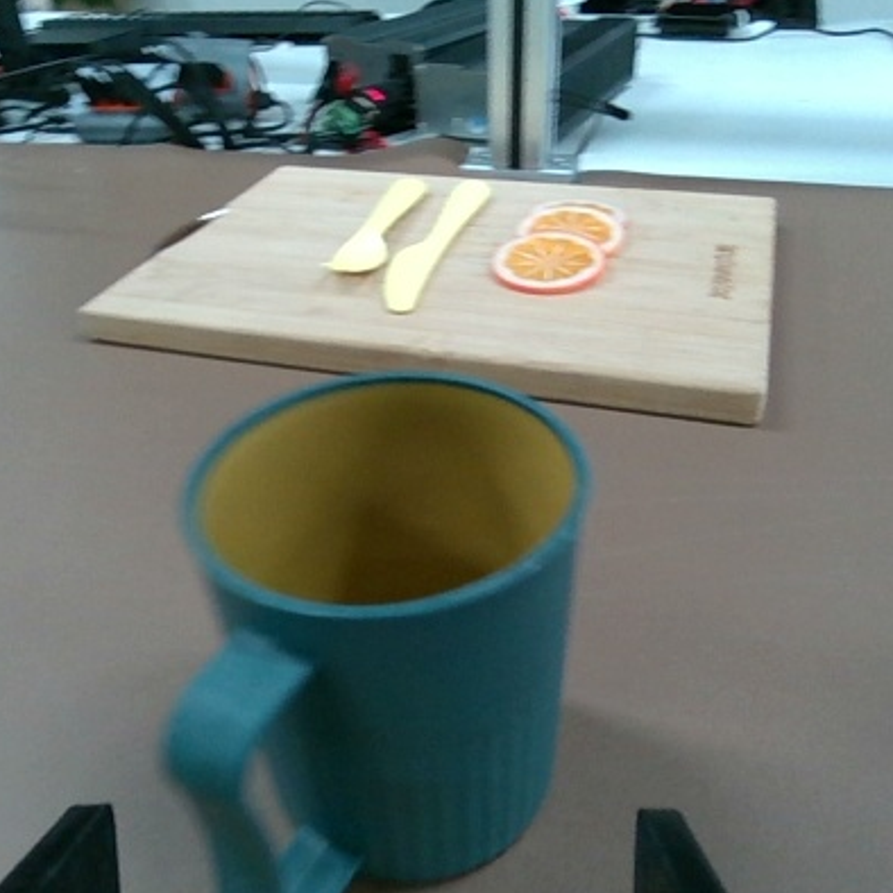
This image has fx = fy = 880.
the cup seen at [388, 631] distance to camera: 15.3 centimetres
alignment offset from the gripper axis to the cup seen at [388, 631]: Right 0.3 centimetres, up 4.5 centimetres
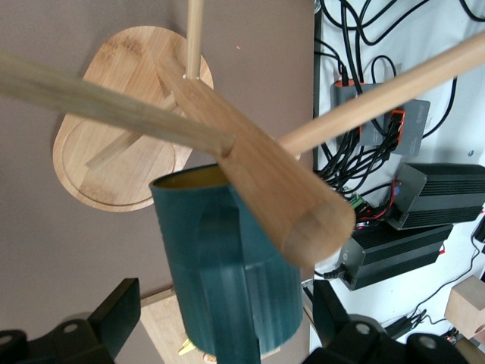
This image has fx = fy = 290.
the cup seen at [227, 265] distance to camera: 11.3 centimetres
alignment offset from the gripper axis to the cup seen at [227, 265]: Right 0.4 centimetres, up 3.6 centimetres
